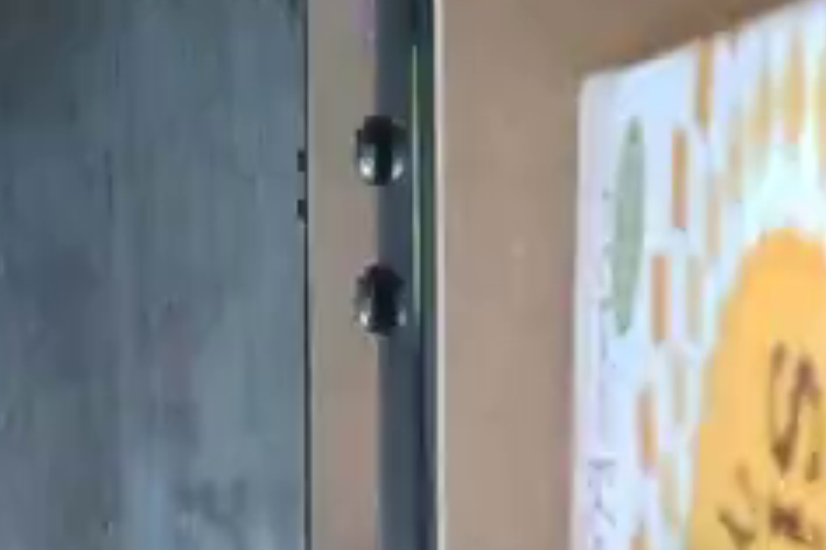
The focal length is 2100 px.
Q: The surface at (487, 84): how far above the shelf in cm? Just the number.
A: 0.0
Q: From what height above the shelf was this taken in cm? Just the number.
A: 23.9
